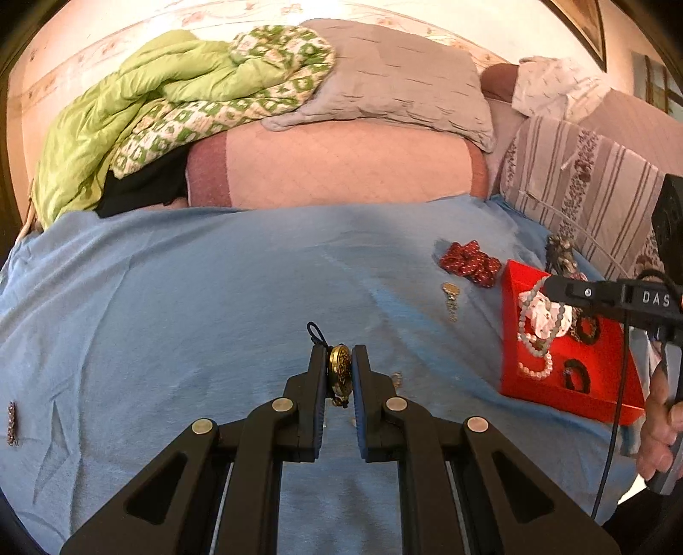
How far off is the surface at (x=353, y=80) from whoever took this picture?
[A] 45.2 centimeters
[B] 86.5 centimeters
[A]
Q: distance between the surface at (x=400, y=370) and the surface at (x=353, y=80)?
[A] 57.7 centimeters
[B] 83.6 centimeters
[A]
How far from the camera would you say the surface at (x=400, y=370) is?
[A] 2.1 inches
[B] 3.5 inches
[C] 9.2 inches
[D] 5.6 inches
[C]
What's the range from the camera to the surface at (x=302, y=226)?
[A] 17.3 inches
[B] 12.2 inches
[A]
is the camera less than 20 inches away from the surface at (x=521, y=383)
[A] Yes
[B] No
[A]
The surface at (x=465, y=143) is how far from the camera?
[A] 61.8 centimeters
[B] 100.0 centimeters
[A]
